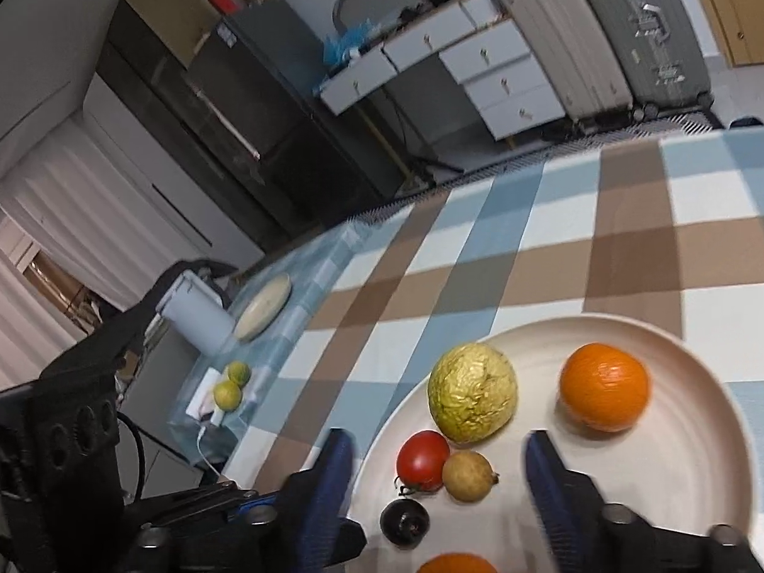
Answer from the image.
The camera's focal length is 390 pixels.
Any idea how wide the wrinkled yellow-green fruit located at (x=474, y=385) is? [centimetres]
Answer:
Maybe 4.8 centimetres.
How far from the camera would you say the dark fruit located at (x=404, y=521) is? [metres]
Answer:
0.186 metres.
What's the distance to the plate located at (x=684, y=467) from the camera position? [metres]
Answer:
The plate located at (x=684, y=467) sits about 0.140 metres away.
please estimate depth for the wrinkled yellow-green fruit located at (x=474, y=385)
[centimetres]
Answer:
Its depth is about 18.8 centimetres.
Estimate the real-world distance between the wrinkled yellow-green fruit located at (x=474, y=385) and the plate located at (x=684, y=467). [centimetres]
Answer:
That's roughly 10.9 centimetres.
